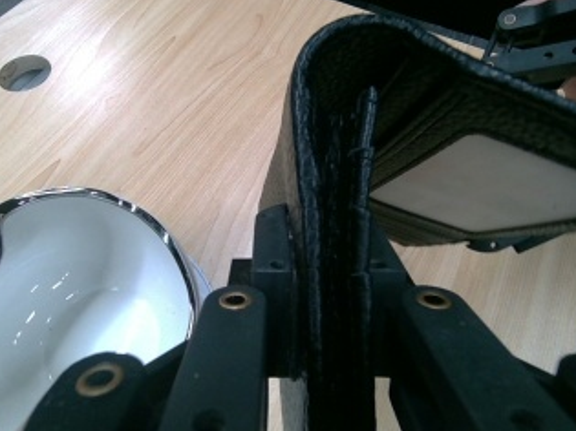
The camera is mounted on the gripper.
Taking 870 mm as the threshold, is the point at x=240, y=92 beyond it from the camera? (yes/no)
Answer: no
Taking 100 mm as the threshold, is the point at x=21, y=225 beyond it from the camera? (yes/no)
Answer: yes
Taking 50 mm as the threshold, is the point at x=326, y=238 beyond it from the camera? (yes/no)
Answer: yes
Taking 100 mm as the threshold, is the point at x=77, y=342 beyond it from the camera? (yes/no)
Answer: yes
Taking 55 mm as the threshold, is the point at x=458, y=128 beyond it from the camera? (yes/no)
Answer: yes
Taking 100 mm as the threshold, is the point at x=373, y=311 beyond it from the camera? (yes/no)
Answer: no
